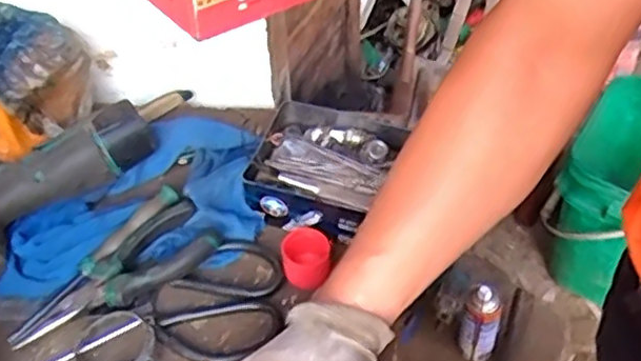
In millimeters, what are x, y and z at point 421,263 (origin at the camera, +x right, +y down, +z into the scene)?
(62, 51, 443)

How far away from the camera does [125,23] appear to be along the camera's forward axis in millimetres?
674

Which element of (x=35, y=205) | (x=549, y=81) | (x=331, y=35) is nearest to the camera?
(x=549, y=81)

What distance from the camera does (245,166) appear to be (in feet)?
1.91

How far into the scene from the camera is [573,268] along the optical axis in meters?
1.43

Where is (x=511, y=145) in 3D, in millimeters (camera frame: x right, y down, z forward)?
(118, -22, 441)

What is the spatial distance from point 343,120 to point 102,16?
26.6 cm

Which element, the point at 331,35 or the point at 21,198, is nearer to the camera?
the point at 21,198

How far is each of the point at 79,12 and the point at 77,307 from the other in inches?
12.03

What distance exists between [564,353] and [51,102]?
1119mm

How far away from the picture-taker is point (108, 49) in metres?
0.70

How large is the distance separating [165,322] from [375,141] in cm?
21.7

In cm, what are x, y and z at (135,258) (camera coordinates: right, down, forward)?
(-14.8, 6.1, 55.7)

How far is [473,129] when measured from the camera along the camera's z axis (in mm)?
445

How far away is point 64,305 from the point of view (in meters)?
0.53

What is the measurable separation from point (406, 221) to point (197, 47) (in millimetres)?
342

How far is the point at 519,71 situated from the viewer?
0.43m

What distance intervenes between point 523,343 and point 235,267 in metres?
0.97

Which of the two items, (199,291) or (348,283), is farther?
(199,291)

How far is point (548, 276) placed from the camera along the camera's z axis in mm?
1486

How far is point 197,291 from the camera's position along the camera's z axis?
0.54 meters

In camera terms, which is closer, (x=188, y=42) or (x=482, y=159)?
(x=482, y=159)

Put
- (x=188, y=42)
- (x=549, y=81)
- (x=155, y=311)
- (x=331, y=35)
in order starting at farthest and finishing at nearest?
(x=331, y=35), (x=188, y=42), (x=155, y=311), (x=549, y=81)
